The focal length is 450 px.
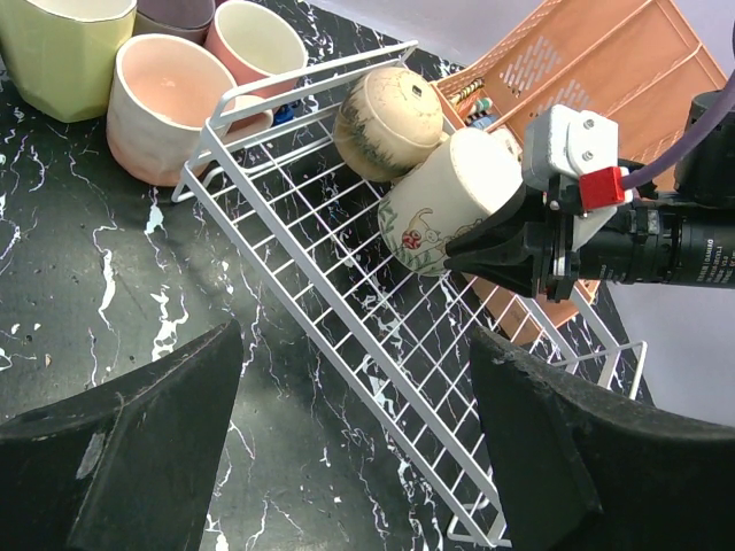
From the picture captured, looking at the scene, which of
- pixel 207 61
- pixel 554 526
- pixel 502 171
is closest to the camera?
pixel 554 526

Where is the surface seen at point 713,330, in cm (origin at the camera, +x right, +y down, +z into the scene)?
(54.1, 7.9, 67.7)

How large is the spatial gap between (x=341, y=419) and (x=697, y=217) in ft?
0.993

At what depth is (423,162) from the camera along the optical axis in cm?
42.5

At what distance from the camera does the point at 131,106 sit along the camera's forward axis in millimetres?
308

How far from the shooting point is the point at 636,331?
2.470 ft

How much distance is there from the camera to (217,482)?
323mm

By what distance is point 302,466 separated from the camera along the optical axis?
0.362 metres

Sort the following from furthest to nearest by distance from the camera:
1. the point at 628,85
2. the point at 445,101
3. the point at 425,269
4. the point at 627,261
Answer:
the point at 628,85 > the point at 445,101 > the point at 425,269 > the point at 627,261

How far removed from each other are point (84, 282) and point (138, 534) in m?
0.293

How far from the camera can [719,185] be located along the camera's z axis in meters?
0.254

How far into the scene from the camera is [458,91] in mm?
591

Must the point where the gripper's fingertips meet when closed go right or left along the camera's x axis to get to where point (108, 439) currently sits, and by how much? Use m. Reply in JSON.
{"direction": "left", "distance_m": 0.039}

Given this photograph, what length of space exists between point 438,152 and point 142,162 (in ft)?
0.806

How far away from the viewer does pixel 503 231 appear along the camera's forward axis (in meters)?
0.340

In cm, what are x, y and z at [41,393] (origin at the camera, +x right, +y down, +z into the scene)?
(-20.5, 7.4, 28.7)

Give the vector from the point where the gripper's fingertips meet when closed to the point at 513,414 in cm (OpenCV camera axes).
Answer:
(3.8, 1.3, -4.5)

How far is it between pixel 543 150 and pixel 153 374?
0.709 feet

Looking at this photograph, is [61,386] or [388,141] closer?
[61,386]

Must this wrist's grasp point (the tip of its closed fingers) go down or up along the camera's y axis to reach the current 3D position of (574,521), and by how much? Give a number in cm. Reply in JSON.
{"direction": "down", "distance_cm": 2.2}

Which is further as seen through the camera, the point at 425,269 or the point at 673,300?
the point at 673,300

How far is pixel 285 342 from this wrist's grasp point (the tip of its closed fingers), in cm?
25.6

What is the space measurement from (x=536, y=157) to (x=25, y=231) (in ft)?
1.124

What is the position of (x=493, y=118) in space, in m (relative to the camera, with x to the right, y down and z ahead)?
(0.217, -0.258, 0.725)

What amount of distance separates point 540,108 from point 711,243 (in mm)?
507

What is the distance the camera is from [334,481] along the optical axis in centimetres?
37.1
